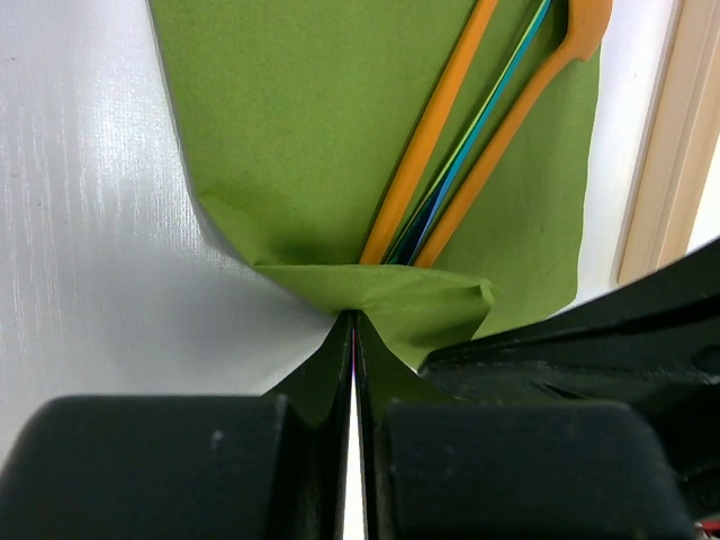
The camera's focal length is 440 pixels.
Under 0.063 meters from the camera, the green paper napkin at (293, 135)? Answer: no
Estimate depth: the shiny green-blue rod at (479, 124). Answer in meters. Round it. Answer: 0.17 meters
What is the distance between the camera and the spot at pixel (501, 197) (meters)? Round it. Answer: 0.19 meters
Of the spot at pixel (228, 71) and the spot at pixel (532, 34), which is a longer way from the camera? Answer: the spot at pixel (532, 34)
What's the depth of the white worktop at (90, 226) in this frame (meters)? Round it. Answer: 0.10 meters
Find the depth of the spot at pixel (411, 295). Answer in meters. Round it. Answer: 0.15 meters
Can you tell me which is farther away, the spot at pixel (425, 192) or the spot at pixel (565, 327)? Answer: the spot at pixel (425, 192)
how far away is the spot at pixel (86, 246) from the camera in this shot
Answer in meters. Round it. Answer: 0.10 meters
